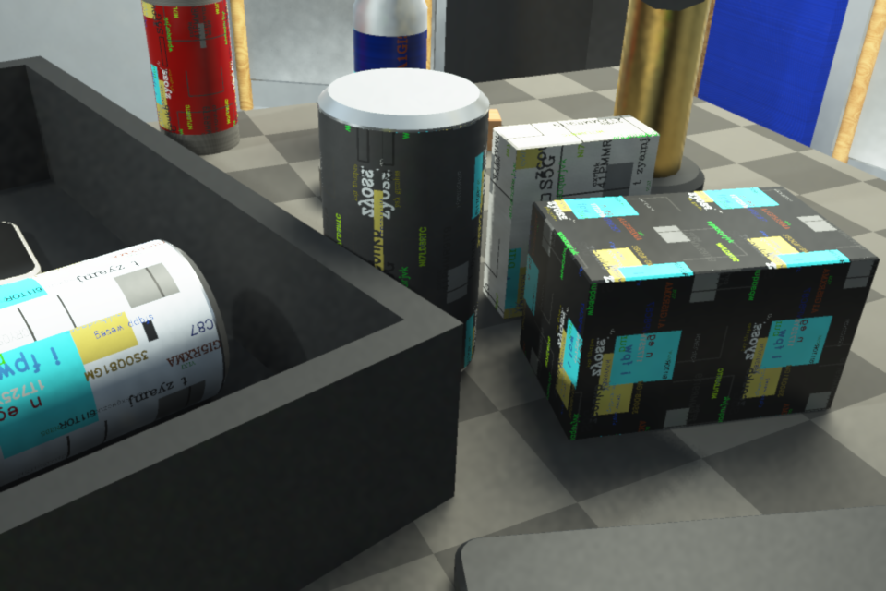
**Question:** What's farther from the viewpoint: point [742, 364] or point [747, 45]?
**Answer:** point [747, 45]

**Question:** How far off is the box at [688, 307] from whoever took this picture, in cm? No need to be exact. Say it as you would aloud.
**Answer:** thirty-two centimetres

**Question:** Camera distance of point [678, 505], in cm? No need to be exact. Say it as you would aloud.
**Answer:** thirty-one centimetres

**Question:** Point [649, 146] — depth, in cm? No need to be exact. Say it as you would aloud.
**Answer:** thirty-nine centimetres

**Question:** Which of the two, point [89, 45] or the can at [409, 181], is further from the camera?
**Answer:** point [89, 45]

